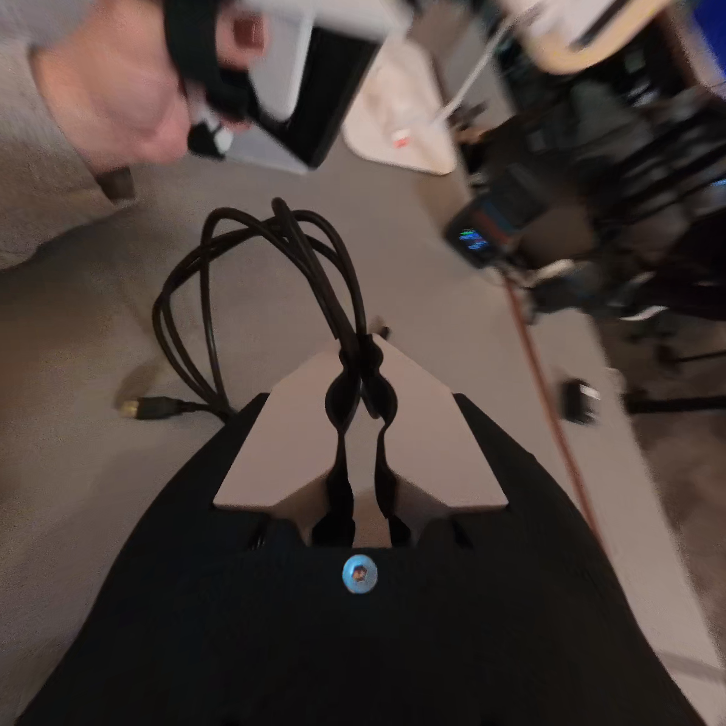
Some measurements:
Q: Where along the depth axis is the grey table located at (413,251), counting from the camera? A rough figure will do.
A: 38cm
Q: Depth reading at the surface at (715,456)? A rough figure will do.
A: 204cm
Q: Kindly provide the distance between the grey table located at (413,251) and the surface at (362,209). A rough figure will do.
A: 8cm
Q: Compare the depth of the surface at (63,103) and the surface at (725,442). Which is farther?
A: the surface at (725,442)
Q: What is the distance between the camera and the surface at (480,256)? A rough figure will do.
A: 40cm
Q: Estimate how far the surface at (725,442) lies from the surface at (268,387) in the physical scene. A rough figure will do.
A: 328cm
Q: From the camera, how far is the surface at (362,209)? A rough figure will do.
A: 36cm
